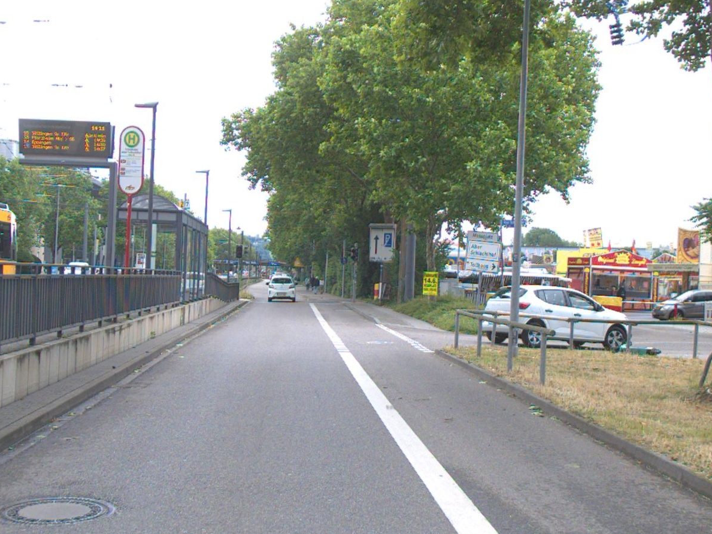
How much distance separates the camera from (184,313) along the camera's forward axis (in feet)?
87.6

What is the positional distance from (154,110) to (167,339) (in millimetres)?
5073

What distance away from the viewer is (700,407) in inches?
448

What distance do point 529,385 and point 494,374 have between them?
150cm

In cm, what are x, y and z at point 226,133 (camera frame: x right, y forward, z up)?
(-745, 5521, 727)

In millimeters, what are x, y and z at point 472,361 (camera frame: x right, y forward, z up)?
(2037, 17120, -1581)

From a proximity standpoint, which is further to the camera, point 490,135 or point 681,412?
point 490,135

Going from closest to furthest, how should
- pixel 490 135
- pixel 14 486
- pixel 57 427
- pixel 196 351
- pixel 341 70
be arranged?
pixel 14 486
pixel 57 427
pixel 196 351
pixel 490 135
pixel 341 70

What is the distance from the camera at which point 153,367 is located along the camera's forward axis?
16.1m

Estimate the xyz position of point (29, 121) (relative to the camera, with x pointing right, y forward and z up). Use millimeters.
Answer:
(-5857, 17108, 2493)

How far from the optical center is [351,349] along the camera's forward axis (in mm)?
20689

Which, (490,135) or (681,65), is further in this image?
(490,135)

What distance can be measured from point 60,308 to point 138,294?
22.2ft

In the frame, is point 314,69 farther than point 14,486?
Yes

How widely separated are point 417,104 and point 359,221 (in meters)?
28.3

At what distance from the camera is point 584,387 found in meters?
13.3

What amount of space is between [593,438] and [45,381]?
6.45 meters

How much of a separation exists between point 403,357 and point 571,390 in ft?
20.7

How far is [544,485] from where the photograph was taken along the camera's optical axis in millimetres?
7307

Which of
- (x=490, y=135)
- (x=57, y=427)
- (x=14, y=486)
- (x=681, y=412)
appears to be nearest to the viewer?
(x=14, y=486)

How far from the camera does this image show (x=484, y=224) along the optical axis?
37073 millimetres

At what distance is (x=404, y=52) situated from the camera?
18.5 m

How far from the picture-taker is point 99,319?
50.9 feet
